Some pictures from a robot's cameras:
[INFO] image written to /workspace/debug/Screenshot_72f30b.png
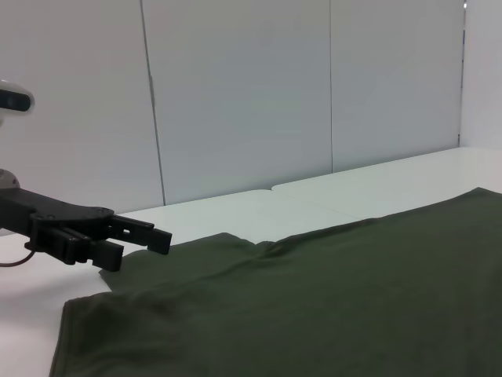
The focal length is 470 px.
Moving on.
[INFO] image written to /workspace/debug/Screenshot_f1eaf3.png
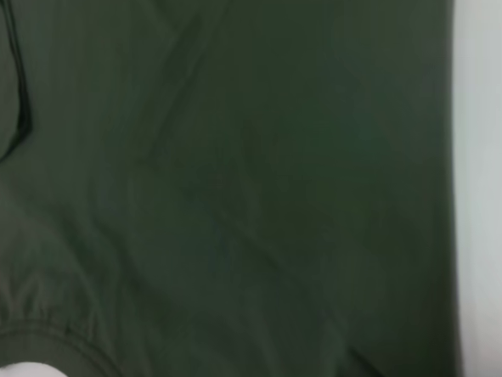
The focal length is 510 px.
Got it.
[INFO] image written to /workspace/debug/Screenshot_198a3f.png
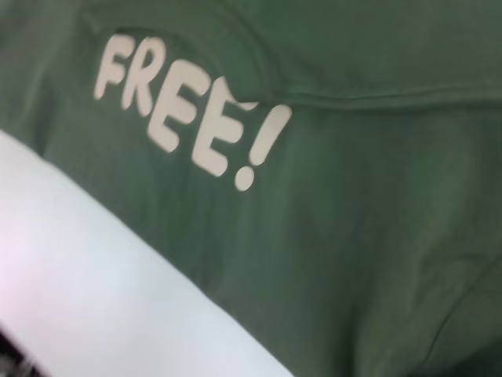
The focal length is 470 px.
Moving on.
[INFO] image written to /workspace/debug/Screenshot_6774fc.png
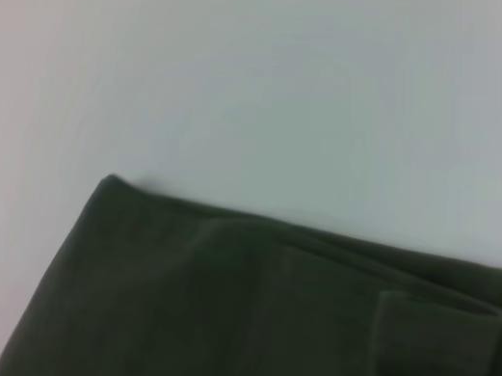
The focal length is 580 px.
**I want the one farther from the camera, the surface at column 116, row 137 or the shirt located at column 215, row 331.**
the surface at column 116, row 137

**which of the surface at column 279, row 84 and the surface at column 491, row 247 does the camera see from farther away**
the surface at column 279, row 84

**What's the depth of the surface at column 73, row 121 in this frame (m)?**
about 0.392 metres

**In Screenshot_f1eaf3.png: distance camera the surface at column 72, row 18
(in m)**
about 0.357 metres

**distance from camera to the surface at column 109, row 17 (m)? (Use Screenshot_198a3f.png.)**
about 0.351 metres

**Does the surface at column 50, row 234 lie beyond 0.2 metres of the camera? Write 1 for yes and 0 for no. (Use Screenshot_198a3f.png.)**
1

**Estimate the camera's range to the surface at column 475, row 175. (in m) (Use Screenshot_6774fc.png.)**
about 0.262 metres

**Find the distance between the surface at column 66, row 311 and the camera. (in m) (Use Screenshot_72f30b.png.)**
about 0.452 metres

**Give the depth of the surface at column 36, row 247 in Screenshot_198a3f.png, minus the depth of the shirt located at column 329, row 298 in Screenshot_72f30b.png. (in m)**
-0.066 metres

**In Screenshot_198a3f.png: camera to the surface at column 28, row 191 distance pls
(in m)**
about 0.406 metres

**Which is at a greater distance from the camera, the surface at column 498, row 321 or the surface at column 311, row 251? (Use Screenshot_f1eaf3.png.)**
the surface at column 311, row 251

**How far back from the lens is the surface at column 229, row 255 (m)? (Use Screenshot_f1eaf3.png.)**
about 0.257 metres

